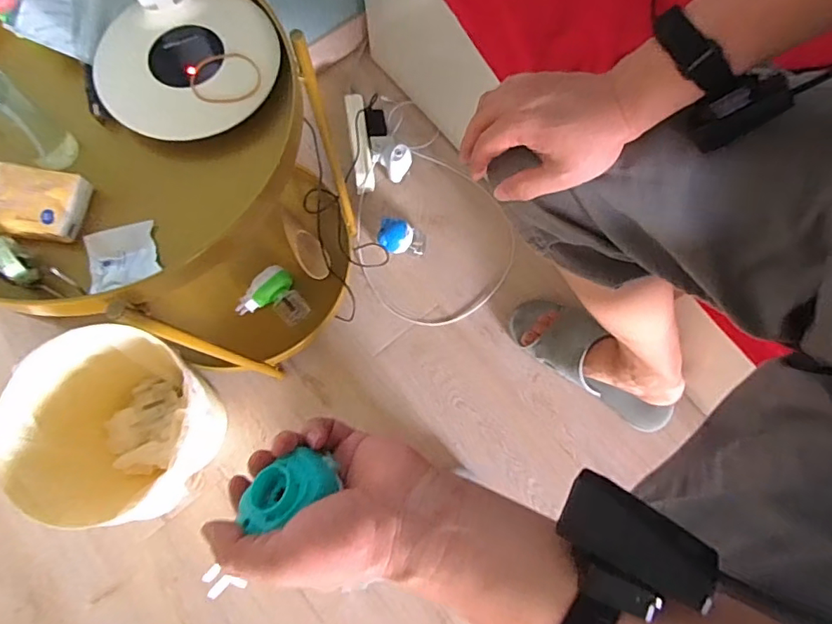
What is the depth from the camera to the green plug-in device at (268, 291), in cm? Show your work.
Opposite edges: (234, 309), (310, 309)
Actual size parallel to the image plane ≈ 11.7 cm
Apparent size = 310 - 234 = 76 px
Focal length ≈ 530 px
Depth = focal length * actual size / apparent size = 530 * 11.7 / 76 = 81.6 cm
